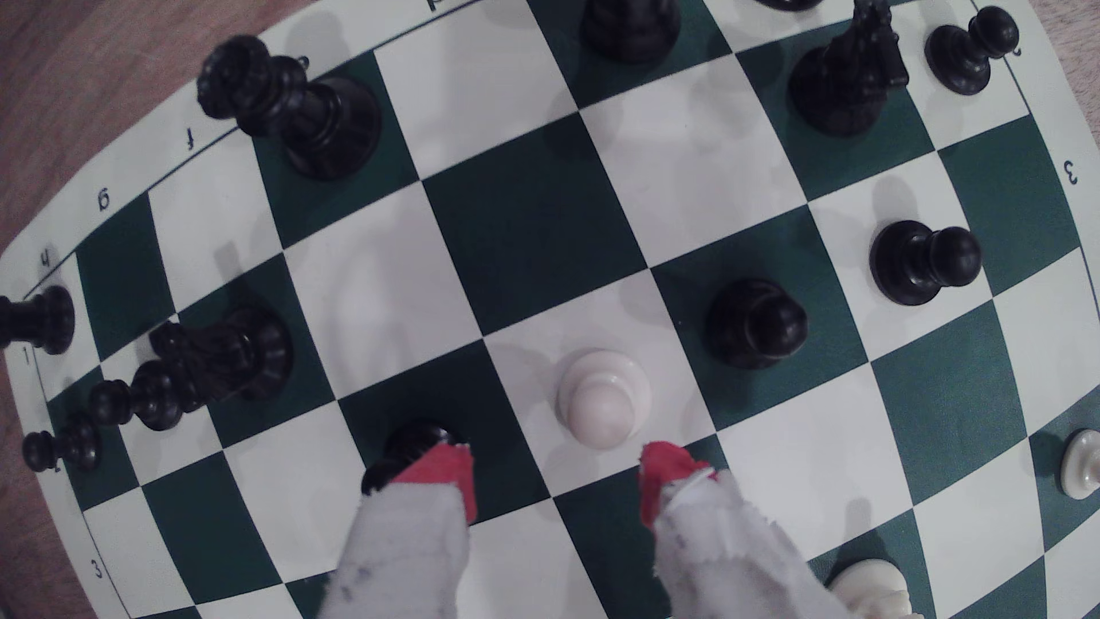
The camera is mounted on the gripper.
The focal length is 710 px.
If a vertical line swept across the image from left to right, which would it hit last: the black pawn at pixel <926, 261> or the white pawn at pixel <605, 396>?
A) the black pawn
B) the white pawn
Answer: A)
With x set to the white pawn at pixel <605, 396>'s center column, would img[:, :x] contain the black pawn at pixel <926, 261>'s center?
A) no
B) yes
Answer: A)
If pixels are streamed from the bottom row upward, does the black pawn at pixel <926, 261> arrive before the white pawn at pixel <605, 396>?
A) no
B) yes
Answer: A)
